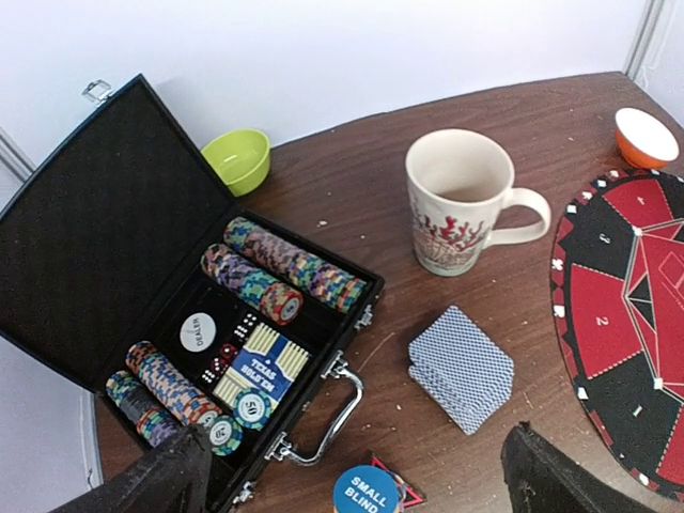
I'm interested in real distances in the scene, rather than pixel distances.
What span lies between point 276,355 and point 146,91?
0.308m

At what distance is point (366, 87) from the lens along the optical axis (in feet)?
1.644

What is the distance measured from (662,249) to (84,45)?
2.608ft

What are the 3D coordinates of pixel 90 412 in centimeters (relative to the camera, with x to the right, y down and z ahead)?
(-34.6, 19.1, 36.2)

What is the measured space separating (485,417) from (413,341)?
4.21 inches

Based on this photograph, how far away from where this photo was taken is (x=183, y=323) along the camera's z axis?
39.4 cm

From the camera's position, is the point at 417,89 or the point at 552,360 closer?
the point at 552,360

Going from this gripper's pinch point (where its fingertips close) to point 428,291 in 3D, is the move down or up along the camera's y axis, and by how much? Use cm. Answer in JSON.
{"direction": "up", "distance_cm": 2.6}

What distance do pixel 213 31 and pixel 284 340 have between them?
384 mm

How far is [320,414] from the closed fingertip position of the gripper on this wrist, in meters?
0.259

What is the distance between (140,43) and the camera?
13.26 inches

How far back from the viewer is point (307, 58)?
1.435ft

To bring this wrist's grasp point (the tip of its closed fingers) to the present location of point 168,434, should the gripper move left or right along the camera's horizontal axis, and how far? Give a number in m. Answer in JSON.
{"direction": "left", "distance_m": 0.180}

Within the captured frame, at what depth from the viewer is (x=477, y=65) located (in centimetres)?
51.3

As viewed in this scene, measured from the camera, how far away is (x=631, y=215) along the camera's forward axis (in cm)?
39.1

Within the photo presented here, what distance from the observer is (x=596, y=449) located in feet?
0.895

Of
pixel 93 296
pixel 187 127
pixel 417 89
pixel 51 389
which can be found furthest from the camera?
pixel 417 89

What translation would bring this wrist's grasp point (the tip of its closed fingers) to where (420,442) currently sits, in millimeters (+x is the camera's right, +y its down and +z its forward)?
(64, 114, 215)

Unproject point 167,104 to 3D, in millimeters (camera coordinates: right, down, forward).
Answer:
(-257, -226, 420)

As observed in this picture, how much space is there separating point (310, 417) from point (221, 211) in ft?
0.873

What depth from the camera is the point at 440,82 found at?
20.81 inches

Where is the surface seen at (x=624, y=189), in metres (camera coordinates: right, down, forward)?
(0.397, -0.113, 0.413)

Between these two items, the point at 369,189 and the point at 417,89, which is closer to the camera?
the point at 369,189

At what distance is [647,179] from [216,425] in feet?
2.189

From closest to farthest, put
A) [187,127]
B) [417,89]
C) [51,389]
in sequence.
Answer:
[51,389], [187,127], [417,89]

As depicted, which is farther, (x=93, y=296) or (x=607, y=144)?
(x=607, y=144)

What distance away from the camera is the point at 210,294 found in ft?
1.339
